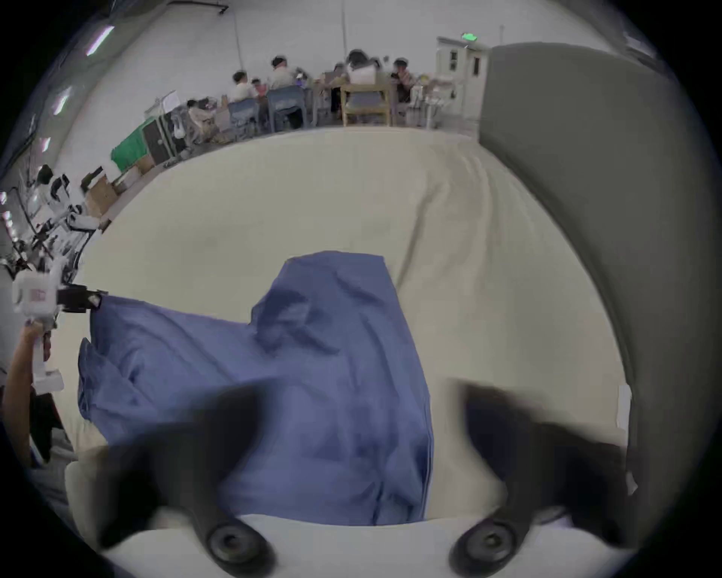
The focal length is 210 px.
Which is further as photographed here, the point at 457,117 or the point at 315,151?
the point at 457,117

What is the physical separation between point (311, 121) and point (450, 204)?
3.131m

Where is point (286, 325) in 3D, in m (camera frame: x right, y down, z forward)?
(-0.086, 0.041, 0.234)

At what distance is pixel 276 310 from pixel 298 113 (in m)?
3.302

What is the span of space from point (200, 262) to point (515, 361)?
0.525 m

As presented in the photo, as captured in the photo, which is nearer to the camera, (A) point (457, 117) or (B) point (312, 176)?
(B) point (312, 176)

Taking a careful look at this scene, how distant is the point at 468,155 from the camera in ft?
1.874

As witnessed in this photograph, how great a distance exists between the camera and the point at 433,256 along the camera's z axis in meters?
0.305

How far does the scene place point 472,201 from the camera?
15.52 inches

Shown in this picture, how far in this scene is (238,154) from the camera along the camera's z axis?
717 millimetres

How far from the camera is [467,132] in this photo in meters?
2.708

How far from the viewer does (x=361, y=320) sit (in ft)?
0.795

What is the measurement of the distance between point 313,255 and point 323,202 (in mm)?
165

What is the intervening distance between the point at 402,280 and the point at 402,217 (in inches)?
5.61

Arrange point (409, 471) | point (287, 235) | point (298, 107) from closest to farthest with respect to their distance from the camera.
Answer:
1. point (409, 471)
2. point (287, 235)
3. point (298, 107)

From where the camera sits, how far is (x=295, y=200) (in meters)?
0.419

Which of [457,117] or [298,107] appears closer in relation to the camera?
[298,107]

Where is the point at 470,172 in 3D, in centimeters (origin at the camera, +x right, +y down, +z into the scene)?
(30.4, -32.3, 48.5)

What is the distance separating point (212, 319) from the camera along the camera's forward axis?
252 mm

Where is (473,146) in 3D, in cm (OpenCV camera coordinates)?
(45.3, -57.7, 65.9)

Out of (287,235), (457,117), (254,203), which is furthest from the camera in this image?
(457,117)

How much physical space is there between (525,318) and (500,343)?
6.4 centimetres

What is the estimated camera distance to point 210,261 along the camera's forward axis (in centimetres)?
32.7
